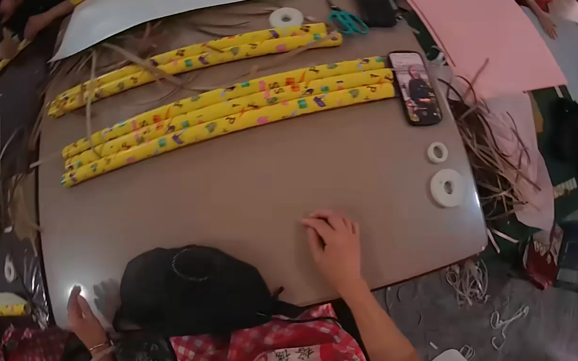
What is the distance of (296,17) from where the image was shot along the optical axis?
562 mm

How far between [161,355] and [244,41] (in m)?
1.365

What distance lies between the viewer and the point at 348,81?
19.86 inches

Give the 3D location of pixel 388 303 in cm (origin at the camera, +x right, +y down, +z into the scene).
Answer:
(44.9, 53.5, 115.1)

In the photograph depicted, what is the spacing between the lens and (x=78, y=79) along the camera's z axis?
1.793 feet

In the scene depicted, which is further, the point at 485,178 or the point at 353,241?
the point at 485,178

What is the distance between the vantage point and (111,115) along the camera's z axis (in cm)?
55.4

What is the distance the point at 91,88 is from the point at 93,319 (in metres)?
0.494

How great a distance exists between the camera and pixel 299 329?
1.786 feet

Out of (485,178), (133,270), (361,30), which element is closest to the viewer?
(133,270)

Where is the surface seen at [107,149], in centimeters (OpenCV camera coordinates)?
(-35.6, -6.8, 49.5)

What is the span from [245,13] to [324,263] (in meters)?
0.553

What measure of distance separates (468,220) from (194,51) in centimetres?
63.0

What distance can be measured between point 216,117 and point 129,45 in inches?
11.81

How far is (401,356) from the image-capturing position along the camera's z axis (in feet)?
1.147

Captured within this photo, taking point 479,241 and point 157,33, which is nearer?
point 479,241

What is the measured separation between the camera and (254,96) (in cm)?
50.8

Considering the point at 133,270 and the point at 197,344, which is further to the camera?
the point at 197,344

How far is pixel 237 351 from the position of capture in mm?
514

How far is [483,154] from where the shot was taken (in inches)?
27.95

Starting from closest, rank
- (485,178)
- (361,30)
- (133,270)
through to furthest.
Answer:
1. (133,270)
2. (361,30)
3. (485,178)

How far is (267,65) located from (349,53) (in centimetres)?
16.1

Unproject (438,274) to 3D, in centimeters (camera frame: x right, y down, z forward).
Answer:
(67.5, 40.5, 112.6)
